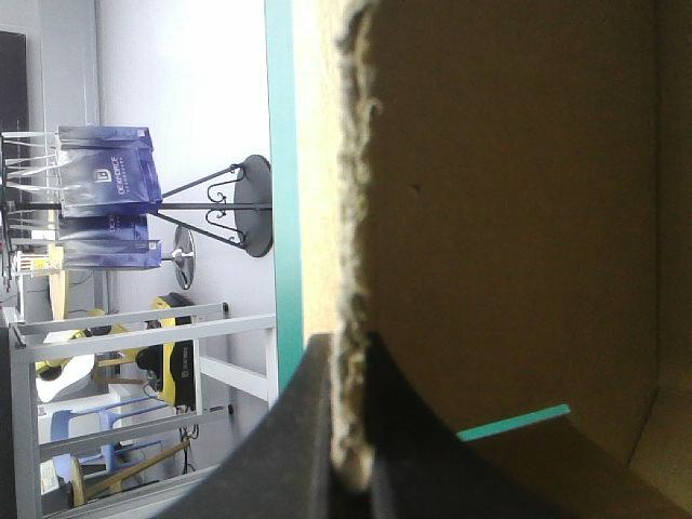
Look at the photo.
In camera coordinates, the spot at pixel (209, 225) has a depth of 3.05 m.
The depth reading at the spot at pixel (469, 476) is 0.07 m.
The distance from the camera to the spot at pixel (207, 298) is 3.26 m.
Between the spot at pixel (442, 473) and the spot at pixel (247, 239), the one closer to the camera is the spot at pixel (442, 473).
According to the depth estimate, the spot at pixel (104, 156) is 2.25 m from the camera.
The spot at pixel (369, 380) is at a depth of 0.09 m.
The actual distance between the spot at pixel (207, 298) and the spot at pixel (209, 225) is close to 0.50 m.
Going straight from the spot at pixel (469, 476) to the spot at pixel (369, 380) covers 0.03 m.
